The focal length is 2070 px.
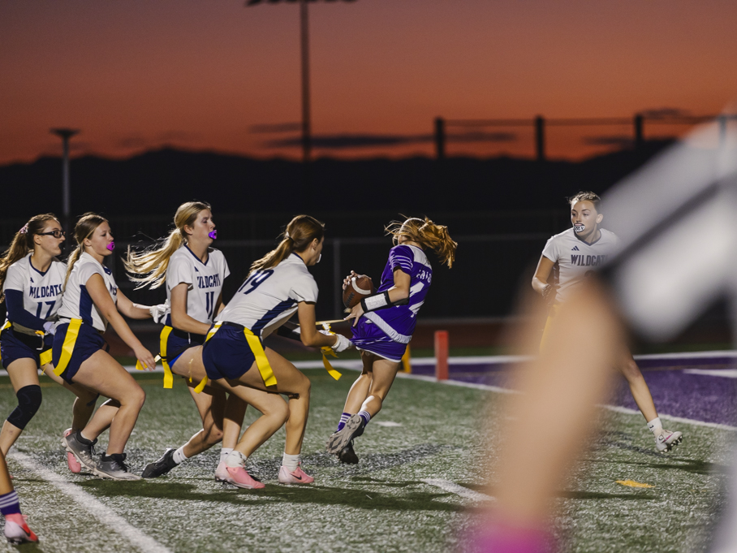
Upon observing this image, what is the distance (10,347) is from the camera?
1250 cm

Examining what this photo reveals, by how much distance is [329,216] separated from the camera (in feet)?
151

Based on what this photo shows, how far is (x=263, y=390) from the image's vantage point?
11.8 m

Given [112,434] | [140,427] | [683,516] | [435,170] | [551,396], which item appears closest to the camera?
[551,396]

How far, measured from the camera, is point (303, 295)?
1178 centimetres

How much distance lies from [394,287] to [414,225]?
1.95 feet

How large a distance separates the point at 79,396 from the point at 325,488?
2.05 meters

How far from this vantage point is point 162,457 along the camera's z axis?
497 inches

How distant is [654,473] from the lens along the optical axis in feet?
42.2

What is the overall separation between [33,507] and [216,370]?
124cm

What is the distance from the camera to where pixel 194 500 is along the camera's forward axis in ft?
37.3

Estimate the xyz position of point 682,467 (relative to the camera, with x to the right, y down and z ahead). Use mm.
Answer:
(2016, 1225, 13268)

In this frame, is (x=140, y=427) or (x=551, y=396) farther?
(x=140, y=427)

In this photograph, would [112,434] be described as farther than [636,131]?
No

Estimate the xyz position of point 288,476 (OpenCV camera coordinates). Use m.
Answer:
(-0.47, 1.18, 12.18)

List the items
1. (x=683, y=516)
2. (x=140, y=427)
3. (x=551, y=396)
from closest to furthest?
1. (x=551, y=396)
2. (x=683, y=516)
3. (x=140, y=427)

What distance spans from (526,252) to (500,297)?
2.35 metres

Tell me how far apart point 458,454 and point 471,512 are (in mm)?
4118

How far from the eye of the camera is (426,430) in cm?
1687

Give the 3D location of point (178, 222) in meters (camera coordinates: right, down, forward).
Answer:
(-1.17, -0.33, 12.72)

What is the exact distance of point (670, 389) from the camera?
871 inches

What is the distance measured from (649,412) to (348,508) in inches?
136

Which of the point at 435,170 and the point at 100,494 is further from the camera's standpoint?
the point at 435,170
